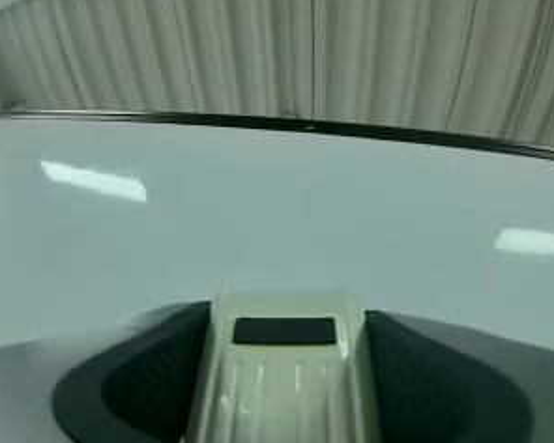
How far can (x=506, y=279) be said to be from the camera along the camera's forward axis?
0.113 metres

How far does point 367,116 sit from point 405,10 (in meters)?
0.568

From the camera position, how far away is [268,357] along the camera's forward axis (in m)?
0.087

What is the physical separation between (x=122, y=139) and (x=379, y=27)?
1293 millimetres

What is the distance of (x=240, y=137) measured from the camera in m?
0.175

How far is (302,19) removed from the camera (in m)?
1.091

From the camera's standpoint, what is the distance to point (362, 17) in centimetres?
101.6

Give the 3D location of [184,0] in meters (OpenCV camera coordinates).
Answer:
(-0.498, -1.115, 1.145)

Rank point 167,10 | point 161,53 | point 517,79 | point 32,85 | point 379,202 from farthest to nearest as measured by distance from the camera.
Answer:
point 32,85 > point 161,53 > point 167,10 > point 517,79 > point 379,202

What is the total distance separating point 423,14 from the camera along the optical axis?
0.919m

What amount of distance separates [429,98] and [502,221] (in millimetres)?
1384

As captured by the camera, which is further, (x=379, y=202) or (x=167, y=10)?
(x=167, y=10)

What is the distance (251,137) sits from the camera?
175 mm

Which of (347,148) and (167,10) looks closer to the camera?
(347,148)

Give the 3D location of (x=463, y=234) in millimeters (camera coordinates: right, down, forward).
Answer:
(92, 9, 126)

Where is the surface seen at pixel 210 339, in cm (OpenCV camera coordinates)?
(-2.2, 4.0, 9.3)

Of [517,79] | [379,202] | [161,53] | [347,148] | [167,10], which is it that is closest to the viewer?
[379,202]

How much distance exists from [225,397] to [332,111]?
150.8 centimetres

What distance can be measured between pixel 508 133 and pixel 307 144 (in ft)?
5.367

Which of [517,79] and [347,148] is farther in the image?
[517,79]

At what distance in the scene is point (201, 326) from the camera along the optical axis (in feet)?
0.308

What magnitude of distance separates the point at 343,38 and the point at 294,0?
11.34 inches

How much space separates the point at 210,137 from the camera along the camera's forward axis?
0.585 ft
